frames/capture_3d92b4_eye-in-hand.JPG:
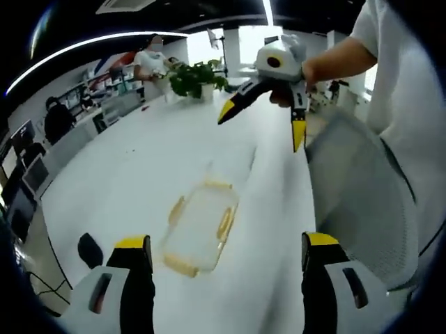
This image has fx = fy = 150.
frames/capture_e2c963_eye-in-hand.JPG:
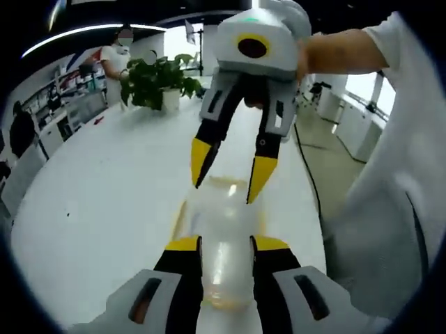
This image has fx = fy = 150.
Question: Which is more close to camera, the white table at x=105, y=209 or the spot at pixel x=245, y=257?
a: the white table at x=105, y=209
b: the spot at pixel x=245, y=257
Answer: b

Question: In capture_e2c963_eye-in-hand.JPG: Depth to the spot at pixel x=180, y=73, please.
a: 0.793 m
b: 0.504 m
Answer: b

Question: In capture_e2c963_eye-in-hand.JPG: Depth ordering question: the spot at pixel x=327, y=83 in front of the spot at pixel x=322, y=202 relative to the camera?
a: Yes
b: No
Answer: b

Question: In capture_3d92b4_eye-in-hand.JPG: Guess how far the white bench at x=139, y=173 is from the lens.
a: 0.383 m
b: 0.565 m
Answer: a

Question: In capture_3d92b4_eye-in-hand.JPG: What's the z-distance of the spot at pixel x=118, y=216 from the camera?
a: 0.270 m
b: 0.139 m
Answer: a

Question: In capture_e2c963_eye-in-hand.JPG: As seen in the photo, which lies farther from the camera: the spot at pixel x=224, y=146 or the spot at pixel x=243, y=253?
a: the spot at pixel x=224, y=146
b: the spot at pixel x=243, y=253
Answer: a

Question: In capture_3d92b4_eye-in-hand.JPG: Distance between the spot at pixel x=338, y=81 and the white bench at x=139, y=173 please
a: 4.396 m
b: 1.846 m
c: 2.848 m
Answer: a

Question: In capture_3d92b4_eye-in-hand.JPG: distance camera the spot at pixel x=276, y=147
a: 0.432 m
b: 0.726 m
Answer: a

